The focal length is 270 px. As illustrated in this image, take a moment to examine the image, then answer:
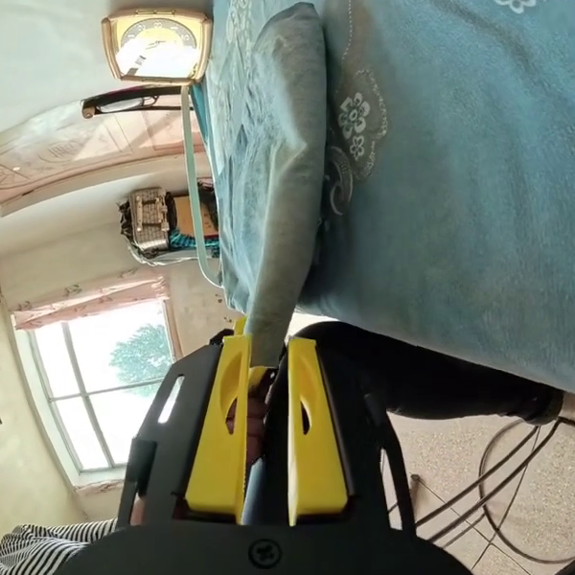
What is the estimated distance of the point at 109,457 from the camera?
9.764ft

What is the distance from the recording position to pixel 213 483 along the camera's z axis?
0.053 m

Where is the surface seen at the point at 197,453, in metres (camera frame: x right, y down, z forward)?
(-0.024, 0.044, 0.060)

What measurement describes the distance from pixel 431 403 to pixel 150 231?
2.439 m

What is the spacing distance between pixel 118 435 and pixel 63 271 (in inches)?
96.84

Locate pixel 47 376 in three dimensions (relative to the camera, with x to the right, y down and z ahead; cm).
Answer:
(-339.0, 106.4, 268.9)

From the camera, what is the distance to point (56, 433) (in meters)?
2.603

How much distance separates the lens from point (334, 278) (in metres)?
0.261

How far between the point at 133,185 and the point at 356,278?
8.179ft

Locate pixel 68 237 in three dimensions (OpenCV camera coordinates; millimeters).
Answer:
(-2569, -742, 2575)

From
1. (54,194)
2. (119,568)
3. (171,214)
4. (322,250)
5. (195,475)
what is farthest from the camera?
(171,214)

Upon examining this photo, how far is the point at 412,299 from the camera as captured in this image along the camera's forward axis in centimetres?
16.7

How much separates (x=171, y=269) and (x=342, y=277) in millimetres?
3124

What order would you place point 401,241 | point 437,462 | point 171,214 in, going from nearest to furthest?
point 401,241, point 437,462, point 171,214

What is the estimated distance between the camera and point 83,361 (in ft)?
9.416

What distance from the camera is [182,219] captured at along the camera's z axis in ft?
7.956

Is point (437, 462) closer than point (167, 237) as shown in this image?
Yes

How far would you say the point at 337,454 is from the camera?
0.208 feet

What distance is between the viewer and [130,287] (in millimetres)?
2871

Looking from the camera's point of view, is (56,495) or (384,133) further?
(56,495)

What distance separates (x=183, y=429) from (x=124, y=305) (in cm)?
336.5

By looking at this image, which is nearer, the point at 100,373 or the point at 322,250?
the point at 322,250

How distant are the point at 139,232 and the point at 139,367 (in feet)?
6.372
